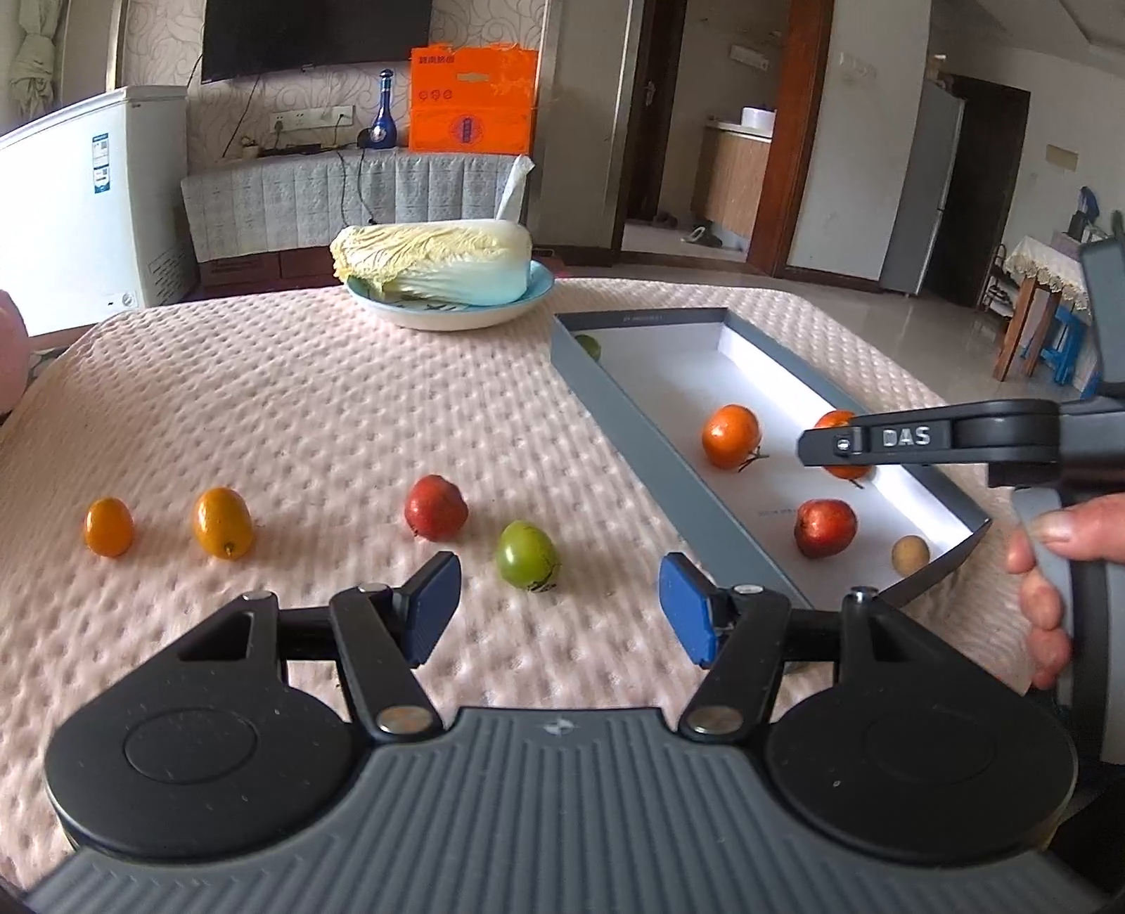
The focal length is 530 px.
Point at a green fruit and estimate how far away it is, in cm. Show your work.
Pixel: (528, 554)
Edge pixels: (520, 589), (535, 526)
Apparent span = sqrt((535 - 520)^2 + (589 - 526)^2) = 65 px
Real span ≈ 3.0 cm
Depth = focal length * real span / apparent span = 530 * 3.0 / 65 = 24.5 cm
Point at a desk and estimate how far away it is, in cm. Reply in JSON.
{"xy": [282, 394], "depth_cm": 35.1}
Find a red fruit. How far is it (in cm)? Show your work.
Pixel: (436, 508)
Edge pixels: (406, 498), (467, 520)
Apparent span = sqrt((467 - 406)^2 + (520 - 498)^2) = 65 px
Real span ≈ 3.2 cm
Depth = focal length * real span / apparent span = 530 * 3.2 / 65 = 26.1 cm
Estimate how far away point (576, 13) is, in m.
1.604
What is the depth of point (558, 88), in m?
1.784
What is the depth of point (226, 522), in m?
0.213
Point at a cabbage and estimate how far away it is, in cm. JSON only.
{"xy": [433, 264], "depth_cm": 45.3}
